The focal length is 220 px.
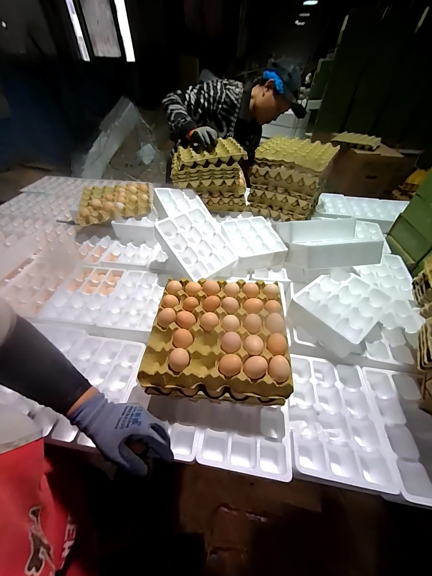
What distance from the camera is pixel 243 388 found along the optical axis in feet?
1.358

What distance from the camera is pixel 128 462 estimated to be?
34.9 centimetres

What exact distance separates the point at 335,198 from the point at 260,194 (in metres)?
0.512

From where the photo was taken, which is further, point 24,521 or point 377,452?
point 377,452

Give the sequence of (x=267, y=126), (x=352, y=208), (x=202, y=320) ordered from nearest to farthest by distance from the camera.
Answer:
1. (x=202, y=320)
2. (x=352, y=208)
3. (x=267, y=126)

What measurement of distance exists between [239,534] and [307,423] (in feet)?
2.843

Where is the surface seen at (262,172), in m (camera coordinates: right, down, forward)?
(0.206, -0.507, 0.944)

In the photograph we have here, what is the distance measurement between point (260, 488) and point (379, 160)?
204.7 cm

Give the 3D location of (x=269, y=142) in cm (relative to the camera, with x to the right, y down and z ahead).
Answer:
(24.0, -64.9, 95.8)

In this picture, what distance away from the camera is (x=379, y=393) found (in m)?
0.525

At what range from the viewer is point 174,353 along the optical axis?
16.97 inches

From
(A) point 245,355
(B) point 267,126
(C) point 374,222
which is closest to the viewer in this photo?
(A) point 245,355

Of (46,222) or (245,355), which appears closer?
(245,355)

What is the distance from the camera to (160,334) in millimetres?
487

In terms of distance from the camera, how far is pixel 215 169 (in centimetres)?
89.4

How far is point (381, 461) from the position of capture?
0.441m

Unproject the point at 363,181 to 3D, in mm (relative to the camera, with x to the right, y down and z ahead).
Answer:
(1086, -785, 1589)

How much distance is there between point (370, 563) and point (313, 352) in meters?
1.206

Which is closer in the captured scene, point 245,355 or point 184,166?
point 245,355

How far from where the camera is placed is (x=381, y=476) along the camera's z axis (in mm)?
432

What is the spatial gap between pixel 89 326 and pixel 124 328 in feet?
0.348

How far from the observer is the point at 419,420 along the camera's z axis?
47.9cm

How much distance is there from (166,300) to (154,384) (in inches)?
7.24
